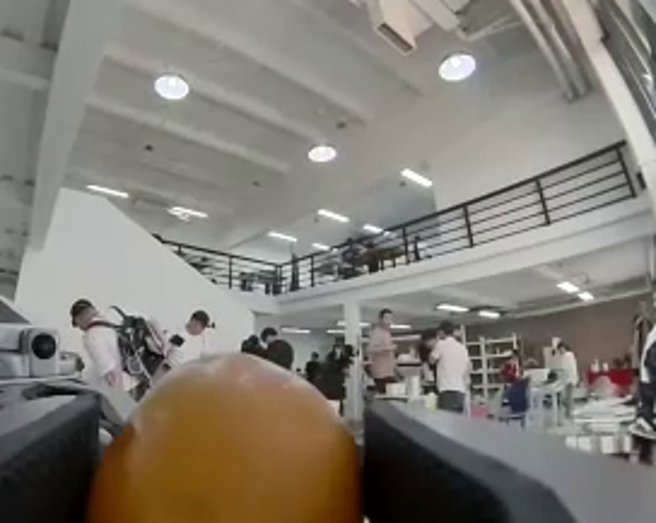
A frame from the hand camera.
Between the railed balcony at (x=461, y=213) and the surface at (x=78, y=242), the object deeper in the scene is the railed balcony at (x=461, y=213).
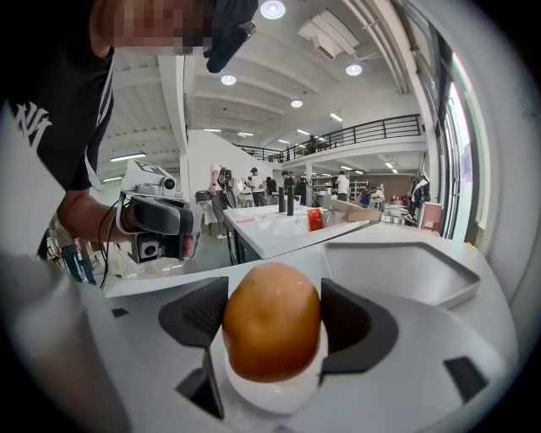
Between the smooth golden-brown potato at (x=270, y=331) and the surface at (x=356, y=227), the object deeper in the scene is the surface at (x=356, y=227).
